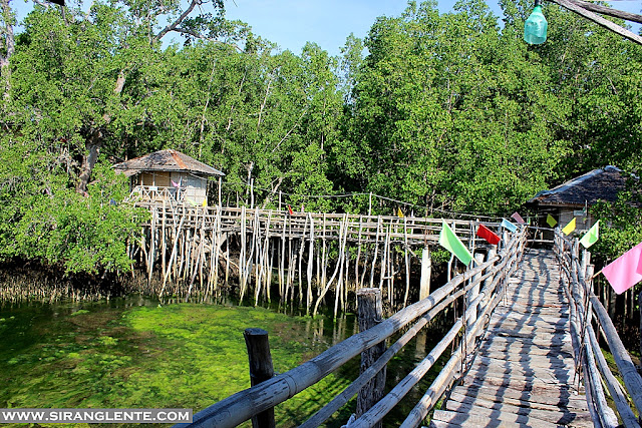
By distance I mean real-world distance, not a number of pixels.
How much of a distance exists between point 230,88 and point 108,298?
1584cm

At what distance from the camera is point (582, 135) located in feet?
74.2

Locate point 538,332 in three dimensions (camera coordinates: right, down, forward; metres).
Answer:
(2.79, 1.52, 6.36)

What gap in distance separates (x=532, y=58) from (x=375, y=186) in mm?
13797

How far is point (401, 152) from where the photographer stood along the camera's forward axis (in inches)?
768

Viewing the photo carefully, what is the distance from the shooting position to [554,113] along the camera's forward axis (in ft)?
72.0

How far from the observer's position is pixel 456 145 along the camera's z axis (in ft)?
61.6

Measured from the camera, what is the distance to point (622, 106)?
555 inches

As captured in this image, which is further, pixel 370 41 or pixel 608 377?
pixel 370 41

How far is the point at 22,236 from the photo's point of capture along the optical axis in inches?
554

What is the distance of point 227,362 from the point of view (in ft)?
33.2

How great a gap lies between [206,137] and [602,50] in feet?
69.3

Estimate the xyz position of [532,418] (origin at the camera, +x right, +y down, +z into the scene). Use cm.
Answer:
(166, 161, 389)

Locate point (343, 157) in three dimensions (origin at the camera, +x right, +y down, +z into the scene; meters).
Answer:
(0.99, -2.47, 21.70)

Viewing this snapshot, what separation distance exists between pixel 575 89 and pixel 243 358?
23089 mm

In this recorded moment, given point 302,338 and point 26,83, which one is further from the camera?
point 26,83

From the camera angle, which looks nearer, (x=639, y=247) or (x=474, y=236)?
(x=639, y=247)

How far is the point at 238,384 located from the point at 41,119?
14.3 m

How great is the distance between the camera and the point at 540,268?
40.3ft

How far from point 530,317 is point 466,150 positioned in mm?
12065

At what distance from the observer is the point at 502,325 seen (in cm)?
665

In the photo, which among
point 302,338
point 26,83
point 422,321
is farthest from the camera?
point 26,83

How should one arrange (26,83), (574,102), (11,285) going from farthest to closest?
1. (574,102)
2. (26,83)
3. (11,285)
